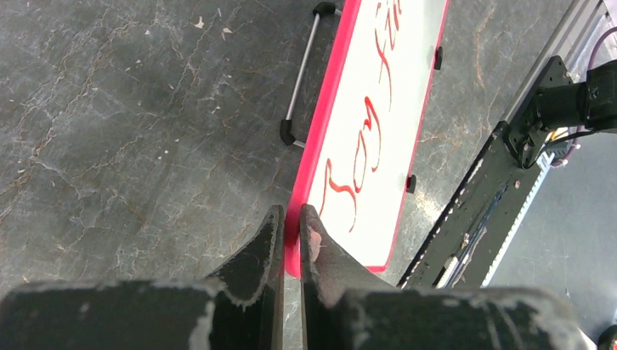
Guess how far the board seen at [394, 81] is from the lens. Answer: 0.259 m
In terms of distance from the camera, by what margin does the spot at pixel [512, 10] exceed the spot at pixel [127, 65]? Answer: 0.259 m
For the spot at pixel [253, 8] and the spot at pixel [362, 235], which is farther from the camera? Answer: The spot at pixel [253, 8]
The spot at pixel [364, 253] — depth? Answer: 0.275 m
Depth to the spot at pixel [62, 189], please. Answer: 0.270 m
